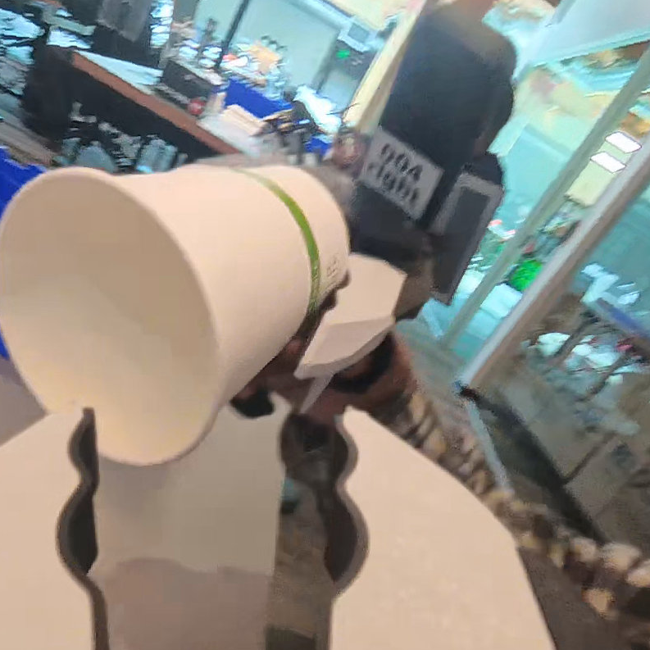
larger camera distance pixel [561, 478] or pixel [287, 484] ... Pixel [561, 478].
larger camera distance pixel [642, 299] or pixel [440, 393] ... Pixel [440, 393].
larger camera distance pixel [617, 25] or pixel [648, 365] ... Pixel [617, 25].
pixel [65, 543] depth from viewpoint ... 8 centimeters.
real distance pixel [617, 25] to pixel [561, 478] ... 374 centimeters.
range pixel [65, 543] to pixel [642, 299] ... 393 centimeters.
